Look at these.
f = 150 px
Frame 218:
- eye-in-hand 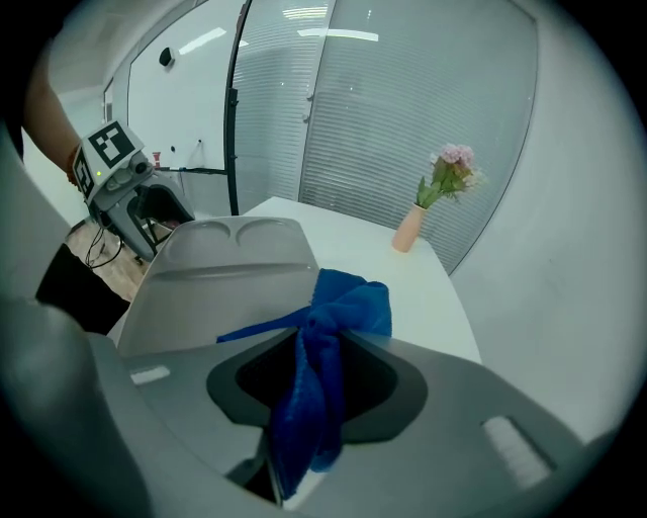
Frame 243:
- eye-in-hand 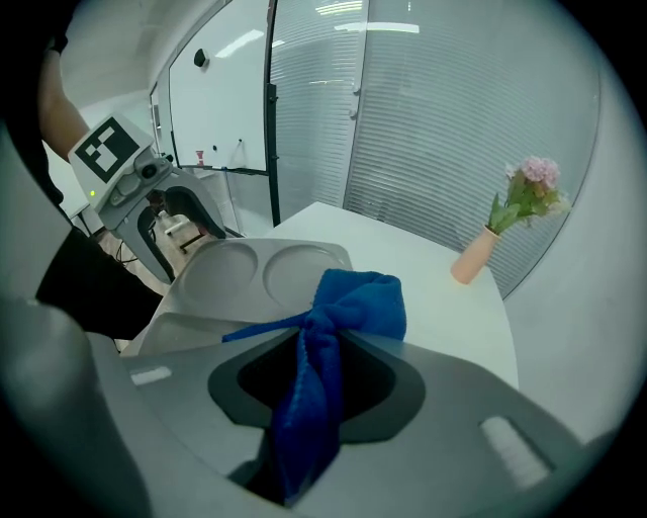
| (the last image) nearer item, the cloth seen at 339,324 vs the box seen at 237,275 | cloth |
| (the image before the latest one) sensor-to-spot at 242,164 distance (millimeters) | 794 |
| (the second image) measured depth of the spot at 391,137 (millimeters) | 507 |
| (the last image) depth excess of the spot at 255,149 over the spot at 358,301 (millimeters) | 398 |
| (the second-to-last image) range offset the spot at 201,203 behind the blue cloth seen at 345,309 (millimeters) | 937 |
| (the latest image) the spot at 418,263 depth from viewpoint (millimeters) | 312 |
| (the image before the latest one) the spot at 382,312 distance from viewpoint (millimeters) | 105 |
